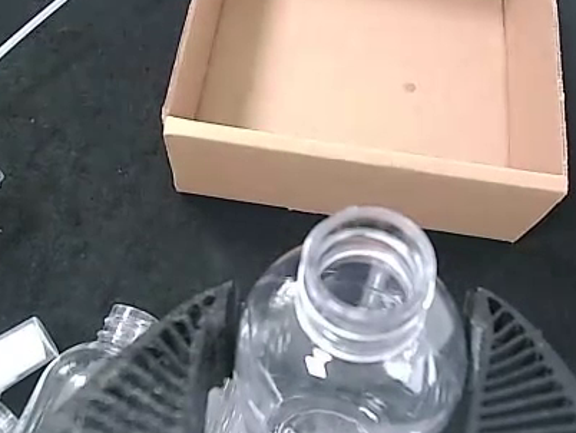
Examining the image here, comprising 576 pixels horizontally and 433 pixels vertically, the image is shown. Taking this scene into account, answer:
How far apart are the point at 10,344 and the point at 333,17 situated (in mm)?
205

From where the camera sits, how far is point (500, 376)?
0.104 metres

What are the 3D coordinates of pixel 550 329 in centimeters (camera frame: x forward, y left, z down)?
(26.7, -10.9, 4.6)

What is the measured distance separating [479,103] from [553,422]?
0.755 ft

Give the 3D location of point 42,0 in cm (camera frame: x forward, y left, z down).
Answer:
(31.9, 11.9, -10.5)

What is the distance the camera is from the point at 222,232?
276 millimetres

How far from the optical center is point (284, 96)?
30.1 cm

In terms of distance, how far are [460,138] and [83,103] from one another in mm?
172

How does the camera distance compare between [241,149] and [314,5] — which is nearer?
[241,149]

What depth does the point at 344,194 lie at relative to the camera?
25.5cm

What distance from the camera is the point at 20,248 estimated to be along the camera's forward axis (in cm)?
26.9

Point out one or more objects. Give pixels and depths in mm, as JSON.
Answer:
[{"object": "cardboard box", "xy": [358, 168], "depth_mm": 233}]

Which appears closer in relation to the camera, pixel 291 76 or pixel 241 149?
pixel 241 149

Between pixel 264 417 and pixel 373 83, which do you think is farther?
pixel 373 83

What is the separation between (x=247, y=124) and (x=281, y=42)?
0.049 m

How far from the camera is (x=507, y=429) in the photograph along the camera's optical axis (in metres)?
0.093

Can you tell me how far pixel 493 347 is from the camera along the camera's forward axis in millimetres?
110

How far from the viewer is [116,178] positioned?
28.4 centimetres
